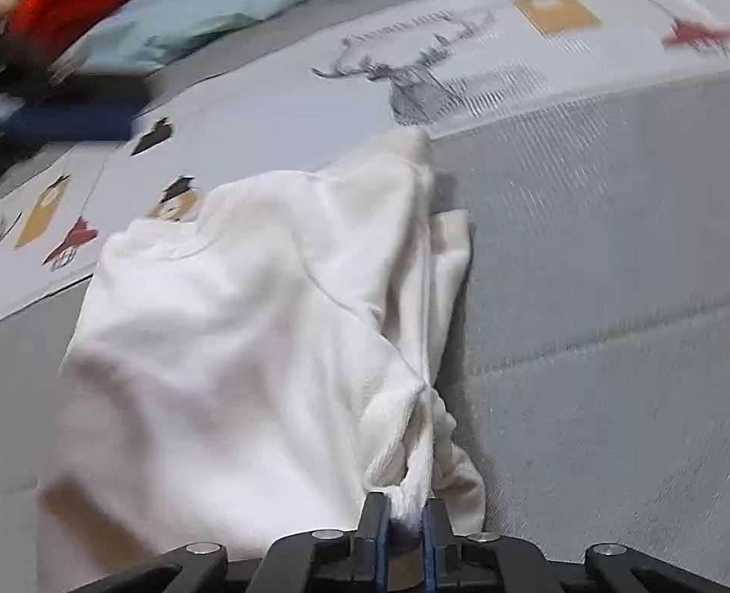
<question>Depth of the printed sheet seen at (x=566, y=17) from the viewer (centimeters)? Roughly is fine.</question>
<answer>48 cm</answer>
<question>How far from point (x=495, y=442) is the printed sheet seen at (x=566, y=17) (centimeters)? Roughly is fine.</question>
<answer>44 cm</answer>
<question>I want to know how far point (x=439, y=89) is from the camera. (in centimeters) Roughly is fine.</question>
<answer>46 cm</answer>
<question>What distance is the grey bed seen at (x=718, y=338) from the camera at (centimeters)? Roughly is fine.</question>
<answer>23 cm</answer>
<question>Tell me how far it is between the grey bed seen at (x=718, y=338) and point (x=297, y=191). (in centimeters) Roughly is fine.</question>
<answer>21 cm</answer>
